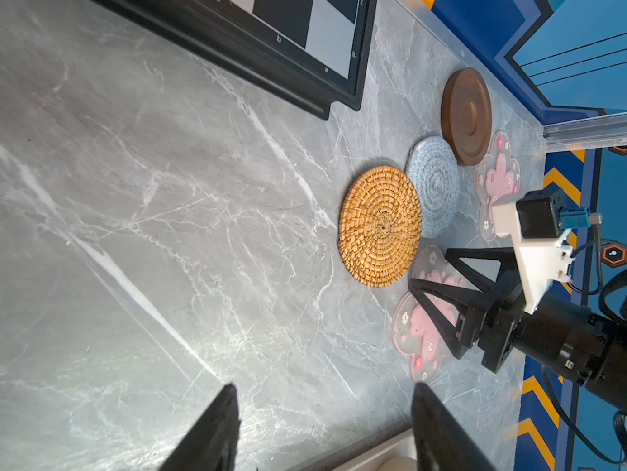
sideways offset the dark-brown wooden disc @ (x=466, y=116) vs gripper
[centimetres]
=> My estimate is 17.8 centimetres right.
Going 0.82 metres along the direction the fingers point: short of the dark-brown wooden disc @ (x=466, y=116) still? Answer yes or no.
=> no
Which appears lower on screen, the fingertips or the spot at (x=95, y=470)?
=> The spot at (x=95, y=470) is lower in the photo.
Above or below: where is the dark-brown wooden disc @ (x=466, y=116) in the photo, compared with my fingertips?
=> The dark-brown wooden disc @ (x=466, y=116) appears above the fingertips in the photo.
